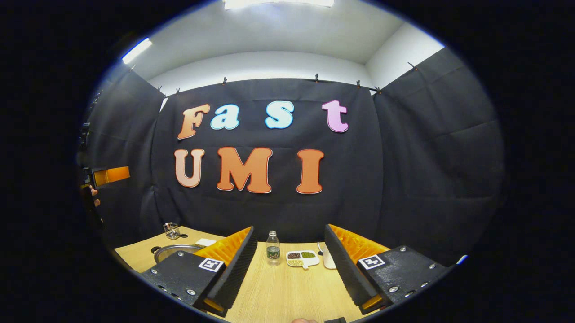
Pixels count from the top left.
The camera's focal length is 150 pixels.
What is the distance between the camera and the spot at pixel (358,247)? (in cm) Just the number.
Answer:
8.6
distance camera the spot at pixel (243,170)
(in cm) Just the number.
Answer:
84.7
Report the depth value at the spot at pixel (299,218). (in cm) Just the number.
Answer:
84.3
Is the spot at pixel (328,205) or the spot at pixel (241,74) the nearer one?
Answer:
spot at pixel (328,205)
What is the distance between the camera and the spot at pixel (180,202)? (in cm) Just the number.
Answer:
83.1
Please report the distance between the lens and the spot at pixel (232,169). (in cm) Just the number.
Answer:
84.5
